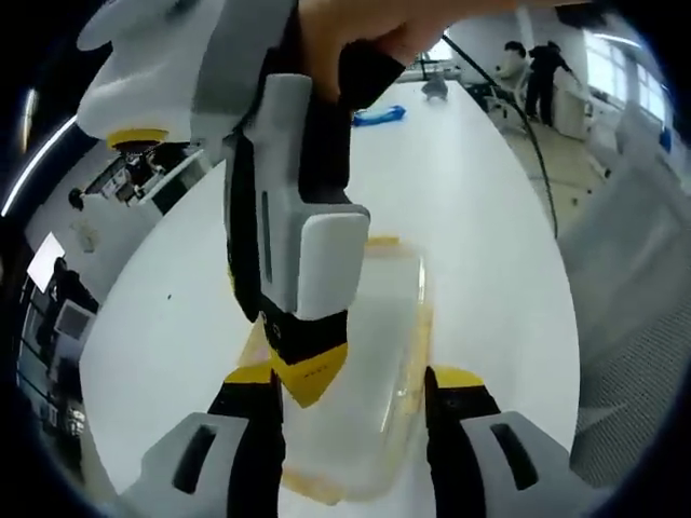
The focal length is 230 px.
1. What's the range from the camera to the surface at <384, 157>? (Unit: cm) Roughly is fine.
43cm.
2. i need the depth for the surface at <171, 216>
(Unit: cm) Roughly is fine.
66cm.
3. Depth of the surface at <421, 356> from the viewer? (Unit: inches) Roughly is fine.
7in.
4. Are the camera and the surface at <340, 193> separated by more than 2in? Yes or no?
Yes.
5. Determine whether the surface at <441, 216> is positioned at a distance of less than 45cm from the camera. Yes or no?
Yes.
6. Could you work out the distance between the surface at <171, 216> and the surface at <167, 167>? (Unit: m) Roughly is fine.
3.28m.
